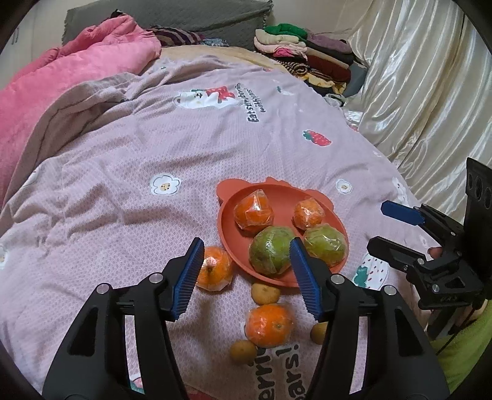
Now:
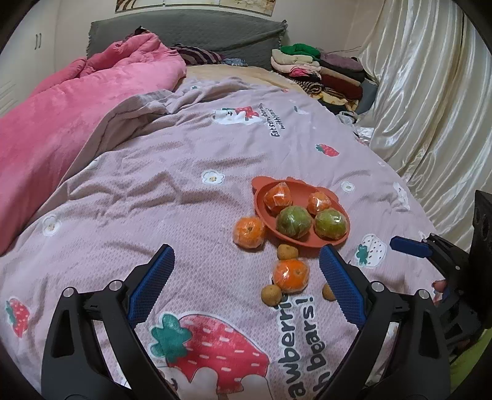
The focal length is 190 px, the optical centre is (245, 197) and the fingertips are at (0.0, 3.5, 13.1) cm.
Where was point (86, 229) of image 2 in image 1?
[30, 261]
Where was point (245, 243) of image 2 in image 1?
[204, 286]
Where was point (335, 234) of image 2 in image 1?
[330, 260]
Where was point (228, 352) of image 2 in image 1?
out of view
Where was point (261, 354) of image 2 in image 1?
out of view
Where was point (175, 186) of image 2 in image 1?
[115, 203]
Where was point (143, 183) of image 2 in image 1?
[77, 201]
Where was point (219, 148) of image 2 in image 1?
[177, 141]
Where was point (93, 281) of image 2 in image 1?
[39, 332]
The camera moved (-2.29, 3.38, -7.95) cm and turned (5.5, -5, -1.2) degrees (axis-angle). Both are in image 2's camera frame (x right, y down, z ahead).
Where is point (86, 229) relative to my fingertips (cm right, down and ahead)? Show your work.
In image 1: (30, 261)
Lens distortion: too large to triangulate
Estimated depth: about 18.1 cm
Right of the camera: about -21.0 cm
Down from the camera: about 4.3 cm
From the fingertips = (right, down, depth) - fingertips = (-21.0, 4.3, 18.1) - (0.0, 3.5, 13.1) = (-21.0, 0.8, 5.0) cm
Between the fingers? no
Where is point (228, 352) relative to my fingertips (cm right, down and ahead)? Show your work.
In image 1: out of view, so can't triangulate
Estimated depth: about 13.5 cm
Right of the camera: about -1.7 cm
Down from the camera: about 14.8 cm
From the fingertips = (right, down, depth) - fingertips = (-1.7, 14.8, 13.5) - (0.0, 3.5, 13.1) = (-1.7, 11.3, 0.4) cm
Between the fingers? no
